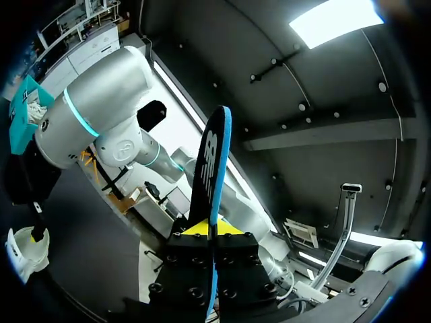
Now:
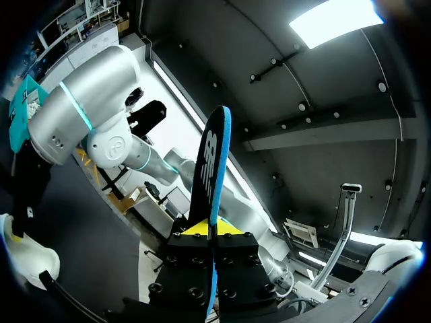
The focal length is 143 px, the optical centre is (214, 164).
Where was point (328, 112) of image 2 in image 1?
[329, 112]
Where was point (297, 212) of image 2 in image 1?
[298, 212]
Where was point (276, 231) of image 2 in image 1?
[276, 231]
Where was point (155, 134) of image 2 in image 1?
[155, 134]
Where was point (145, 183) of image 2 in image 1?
[145, 183]
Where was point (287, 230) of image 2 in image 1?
[288, 230]
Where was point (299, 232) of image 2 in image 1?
[299, 232]
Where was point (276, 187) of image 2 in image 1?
[276, 187]
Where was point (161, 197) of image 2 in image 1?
[161, 197]
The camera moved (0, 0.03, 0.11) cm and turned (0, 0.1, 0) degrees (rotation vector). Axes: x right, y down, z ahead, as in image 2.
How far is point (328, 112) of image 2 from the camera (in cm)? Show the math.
Same point in image 1: (329, 112)
Lens distortion: too large to triangulate
Depth ≈ 142.9 cm
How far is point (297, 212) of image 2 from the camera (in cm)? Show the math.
Same point in image 1: (298, 212)
Lens distortion: too large to triangulate
Depth ≈ 346.4 cm
